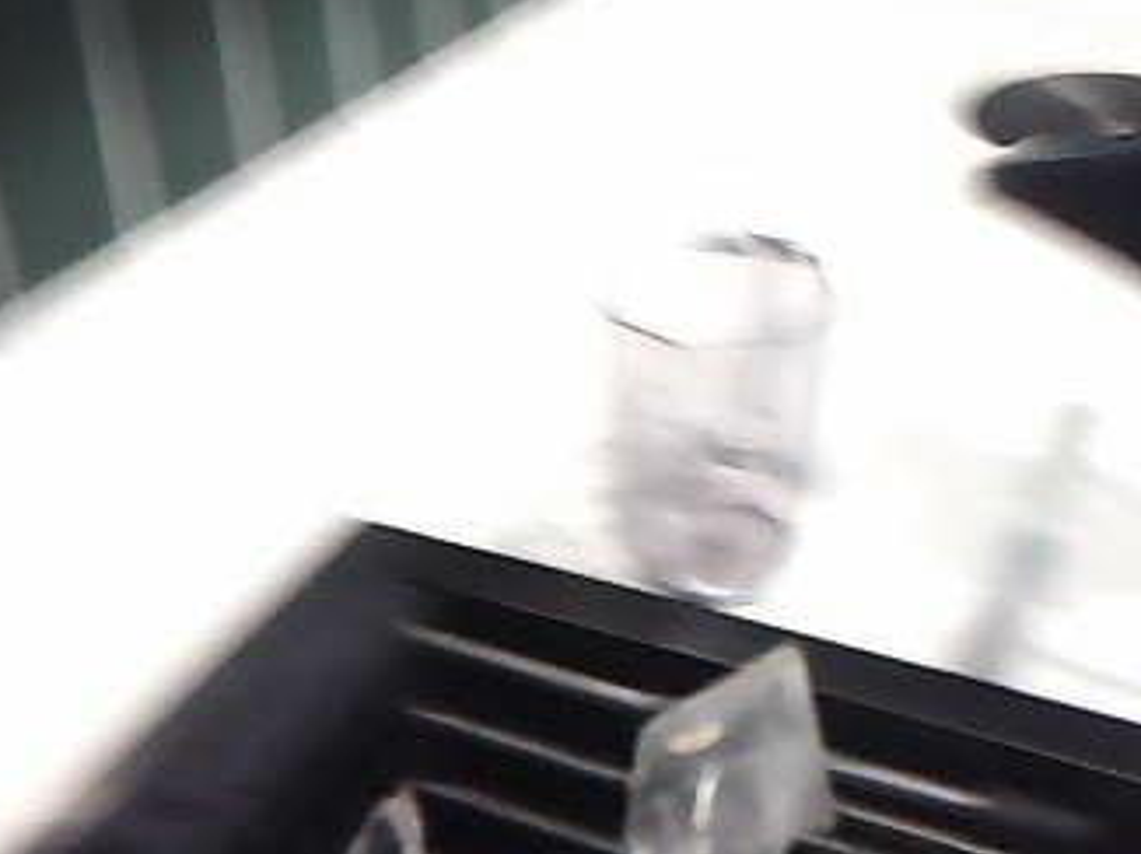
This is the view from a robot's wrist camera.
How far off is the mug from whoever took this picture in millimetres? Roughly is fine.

Roughly 488 mm

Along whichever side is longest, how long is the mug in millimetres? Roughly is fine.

Roughly 124 mm

